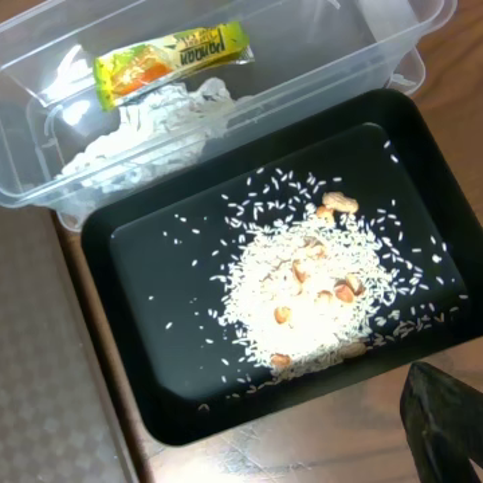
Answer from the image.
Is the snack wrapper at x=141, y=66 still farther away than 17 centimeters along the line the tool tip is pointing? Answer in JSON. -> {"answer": true}
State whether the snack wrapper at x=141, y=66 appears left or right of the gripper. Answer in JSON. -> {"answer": "left"}
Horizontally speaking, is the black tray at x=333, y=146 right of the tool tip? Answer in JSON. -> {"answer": true}
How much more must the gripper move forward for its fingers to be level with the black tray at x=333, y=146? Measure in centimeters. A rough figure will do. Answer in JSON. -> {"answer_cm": 29}
